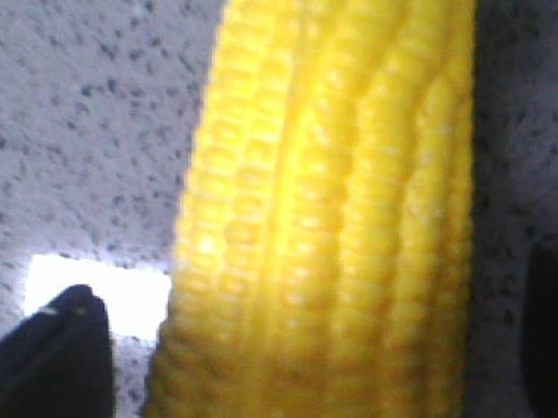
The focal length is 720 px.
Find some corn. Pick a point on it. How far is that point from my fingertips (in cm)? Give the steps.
Where the fingertips would meet: at (325, 332), depth ≈ 11.7 cm
Corn: at (306, 378), depth ≈ 10.0 cm
Ahead = object depth − fingertip depth = 10.0 − 11.7 = -1.7 cm
Right of the fingertips ≈ -0.3 cm
Down from the fingertips ≈ 0.2 cm
Straight-line distance = √(ahead² + right² + down²) = √((-1.7)² + (-0.3)² + 0.2²) = 1.7 cm
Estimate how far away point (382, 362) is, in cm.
10.2
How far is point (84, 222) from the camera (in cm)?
15.6
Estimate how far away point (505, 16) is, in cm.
14.6
